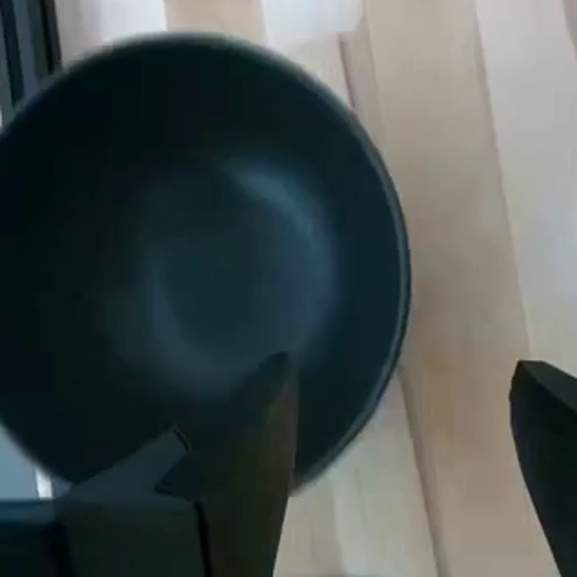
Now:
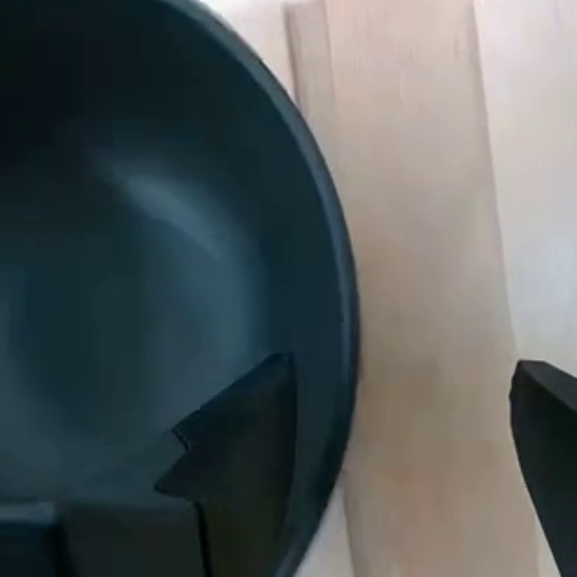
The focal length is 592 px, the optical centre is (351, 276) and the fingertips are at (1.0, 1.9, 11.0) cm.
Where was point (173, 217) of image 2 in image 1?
[276, 203]
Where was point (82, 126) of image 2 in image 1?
[213, 144]
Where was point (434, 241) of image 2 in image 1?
[457, 203]
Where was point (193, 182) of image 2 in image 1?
[291, 179]
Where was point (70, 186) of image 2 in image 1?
[205, 181]
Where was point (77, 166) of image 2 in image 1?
[209, 170]
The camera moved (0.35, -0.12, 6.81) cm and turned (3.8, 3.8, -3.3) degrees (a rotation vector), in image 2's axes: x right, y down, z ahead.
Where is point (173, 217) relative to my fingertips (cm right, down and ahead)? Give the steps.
In image 1: (276, 203)
Lens distortion: small
With the camera's turn undone = (276, 203) rotated by (-3.8, -3.8, 3.3) degrees = (240, 237)
Shift in x = 240 - 173 = 67 px
Pixels from centre = 240 - 351 = -111 px
Depth = (focal length · move right - pixels from centre · move ahead) / shift = (592 · 0.35 - (-111) · 6.81) / 67 = (207.2 - (-755.91)) / 67 = 963.11 / 67 = 14.4 cm
Right of the camera = (x - centre x) · depth / focal length = (173 - 351) · 14.4 / 592 = -4.3 cm
Down from the camera = (y - centre y) · depth / focal length = (217 - 276) · 14.4 / 592 = -1.4 cm
Offset = (right, down, depth) - fingertips = (-4.3, -1.4, 14.4) - (1.0, 1.9, 11.0) = (-5.3, -3.3, 3.4) cm
Would the fingertips close on that exact spot? no
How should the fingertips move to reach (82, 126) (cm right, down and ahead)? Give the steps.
In image 1: (213, 144)
Lens distortion: small
With the camera's turn undone = (213, 144) rotated by (-3.8, -3.8, 3.3) degrees = (180, 174)
Shift in x = 180 - 82 = 98 px
Pixels from centre = 180 - 351 = -171 px
Depth = (focal length · move right - pixels from centre · move ahead) / shift = (592 · 0.35 - (-171) · 6.81) / 98 = (207.2 - (-1164.51)) / 98 = 1371.71 / 98 = 14.0 cm
Right of the camera = (x - centre x) · depth / focal length = (82 - 351) · 14.0 / 592 = -6.4 cm
Down from the camera = (y - centre y) · depth / focal length = (126 - 276) · 14.0 / 592 = -3.5 cm
Offset = (right, down, depth) - fingertips = (-6.4, -3.5, 14.0) - (1.0, 1.9, 11.0) = (-7.4, -5.4, 3.0) cm
Would the fingertips close on that exact spot? no
